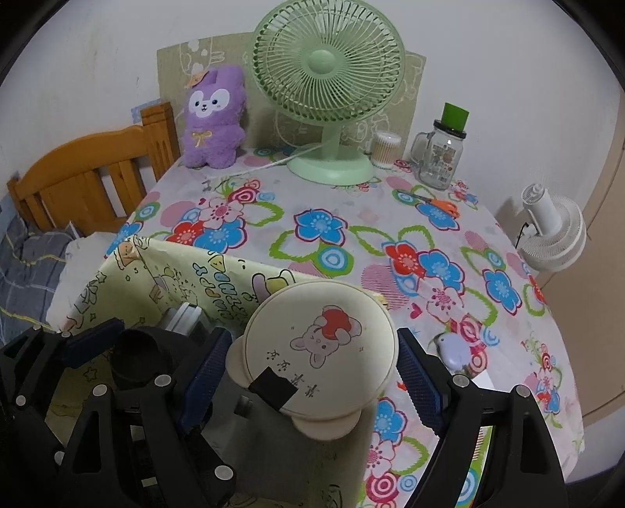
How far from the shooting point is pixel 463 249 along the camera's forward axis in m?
0.316

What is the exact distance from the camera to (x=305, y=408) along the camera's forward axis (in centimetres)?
8.6

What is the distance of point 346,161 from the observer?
0.425 meters

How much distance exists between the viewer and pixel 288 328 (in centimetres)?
11.2

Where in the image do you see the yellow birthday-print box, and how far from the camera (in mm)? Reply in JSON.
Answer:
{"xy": [164, 274], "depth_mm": 164}

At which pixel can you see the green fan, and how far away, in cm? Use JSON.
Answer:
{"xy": [328, 82], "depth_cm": 24.1}

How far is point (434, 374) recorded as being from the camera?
7.3 centimetres

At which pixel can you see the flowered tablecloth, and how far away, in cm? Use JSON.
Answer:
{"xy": [352, 219], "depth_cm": 33.7}

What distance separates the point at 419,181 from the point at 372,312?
442 millimetres

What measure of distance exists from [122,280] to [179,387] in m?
0.130

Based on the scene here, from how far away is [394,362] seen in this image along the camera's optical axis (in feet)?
0.317

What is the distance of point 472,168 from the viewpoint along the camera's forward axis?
1.757ft

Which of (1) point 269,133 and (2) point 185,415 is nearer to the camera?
(2) point 185,415

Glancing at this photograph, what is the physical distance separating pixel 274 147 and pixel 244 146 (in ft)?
0.235

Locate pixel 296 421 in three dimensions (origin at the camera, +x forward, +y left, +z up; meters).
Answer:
(0.085, 0.006, -0.063)

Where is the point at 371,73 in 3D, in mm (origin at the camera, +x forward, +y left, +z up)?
(227, -79, 250)

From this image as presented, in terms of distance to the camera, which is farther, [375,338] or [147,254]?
[147,254]

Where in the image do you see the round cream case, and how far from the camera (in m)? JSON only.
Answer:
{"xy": [320, 352], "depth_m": 0.103}

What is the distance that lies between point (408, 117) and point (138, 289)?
0.598 metres

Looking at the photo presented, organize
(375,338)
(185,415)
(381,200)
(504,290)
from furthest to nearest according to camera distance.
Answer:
(381,200) → (504,290) → (375,338) → (185,415)

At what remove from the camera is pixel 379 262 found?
0.927 feet
